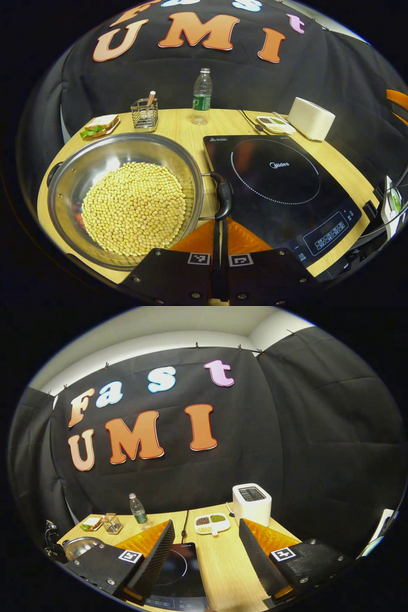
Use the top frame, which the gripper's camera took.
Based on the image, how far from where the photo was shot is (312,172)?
0.733ft

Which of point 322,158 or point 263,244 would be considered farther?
point 322,158

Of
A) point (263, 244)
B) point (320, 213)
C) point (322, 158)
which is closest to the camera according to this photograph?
point (263, 244)

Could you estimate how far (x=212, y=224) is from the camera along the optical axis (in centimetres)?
11.4

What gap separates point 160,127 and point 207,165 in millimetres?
250

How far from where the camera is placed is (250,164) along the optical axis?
0.242 metres

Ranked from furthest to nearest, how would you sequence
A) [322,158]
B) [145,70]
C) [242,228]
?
[145,70] → [322,158] → [242,228]

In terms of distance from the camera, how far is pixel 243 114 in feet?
1.952

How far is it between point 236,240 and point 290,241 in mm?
105

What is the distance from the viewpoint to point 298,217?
0.472ft

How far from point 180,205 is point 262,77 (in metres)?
0.704

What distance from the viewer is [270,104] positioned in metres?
0.634

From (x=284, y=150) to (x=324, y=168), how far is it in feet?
0.401

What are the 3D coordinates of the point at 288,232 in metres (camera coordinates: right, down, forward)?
(0.108, 0.122, 0.125)

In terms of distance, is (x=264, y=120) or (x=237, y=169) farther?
(x=264, y=120)

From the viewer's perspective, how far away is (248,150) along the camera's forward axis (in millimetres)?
276

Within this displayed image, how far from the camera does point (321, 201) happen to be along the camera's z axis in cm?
15.8

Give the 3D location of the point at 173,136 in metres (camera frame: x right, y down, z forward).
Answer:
(-0.094, -0.055, 0.397)

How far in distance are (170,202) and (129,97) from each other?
0.646m

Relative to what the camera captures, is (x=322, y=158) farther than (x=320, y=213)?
Yes

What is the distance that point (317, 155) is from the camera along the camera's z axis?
35.8 cm

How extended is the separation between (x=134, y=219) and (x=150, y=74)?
65.4cm

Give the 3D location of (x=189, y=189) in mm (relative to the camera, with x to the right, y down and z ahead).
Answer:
(-23, 63, 202)
